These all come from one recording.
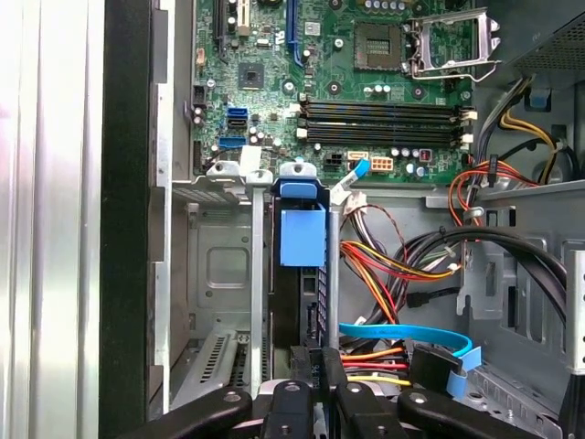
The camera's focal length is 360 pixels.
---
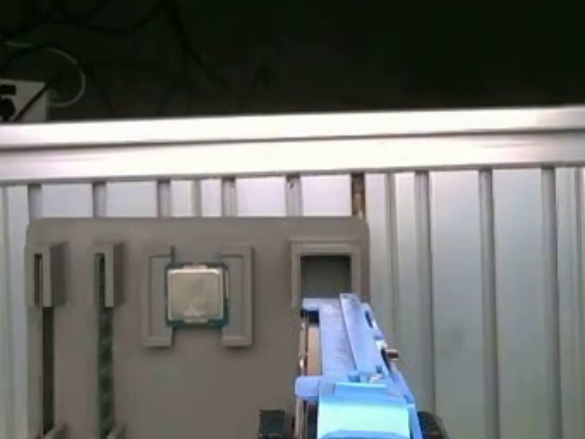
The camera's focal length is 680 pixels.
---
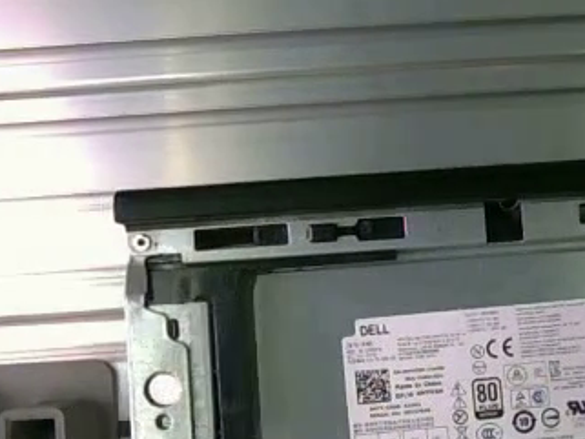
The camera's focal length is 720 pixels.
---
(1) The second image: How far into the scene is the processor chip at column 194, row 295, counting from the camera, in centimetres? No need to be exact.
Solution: 40
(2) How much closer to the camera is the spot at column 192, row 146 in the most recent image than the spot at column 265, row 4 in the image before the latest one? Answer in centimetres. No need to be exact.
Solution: 84
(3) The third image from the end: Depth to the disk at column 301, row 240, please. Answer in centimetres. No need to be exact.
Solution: 17
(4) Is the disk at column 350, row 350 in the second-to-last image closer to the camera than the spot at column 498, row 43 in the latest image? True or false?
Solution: true
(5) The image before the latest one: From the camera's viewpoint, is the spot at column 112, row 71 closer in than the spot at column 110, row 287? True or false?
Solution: false
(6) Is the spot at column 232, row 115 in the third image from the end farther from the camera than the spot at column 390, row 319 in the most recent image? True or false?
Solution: true
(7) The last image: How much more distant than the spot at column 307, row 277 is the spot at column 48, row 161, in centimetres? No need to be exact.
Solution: 18
